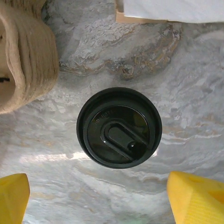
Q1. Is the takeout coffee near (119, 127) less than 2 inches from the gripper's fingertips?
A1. no

